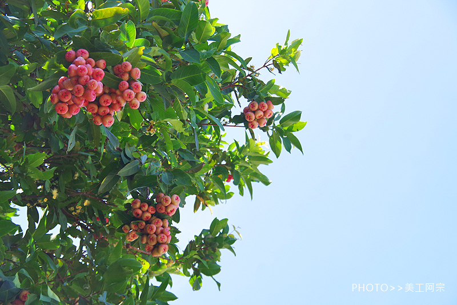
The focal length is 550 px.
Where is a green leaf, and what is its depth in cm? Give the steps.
Position in the image: (108, 16)
Endpoints: (90, 21), (128, 10)
Span in the image = √((128 - 90)² + (21 - 10)²) = 40 px
Actual span ≈ 10.9 cm
Distance from the camera = focal length · actual span / span in the image = 550 · 10.9 / 40 = 149.9 cm
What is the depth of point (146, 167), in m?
1.871
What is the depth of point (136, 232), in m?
2.014
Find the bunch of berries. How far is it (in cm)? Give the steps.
Position in the image: (95, 90)
Endpoints: (55, 86), (145, 93)
Span in the image = √((145 - 55)² + (93 - 86)²) = 90 px
Actual span ≈ 25.2 cm
Distance from the camera = focal length · actual span / span in the image = 550 · 25.2 / 90 = 154.0 cm
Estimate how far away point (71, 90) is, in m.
1.513
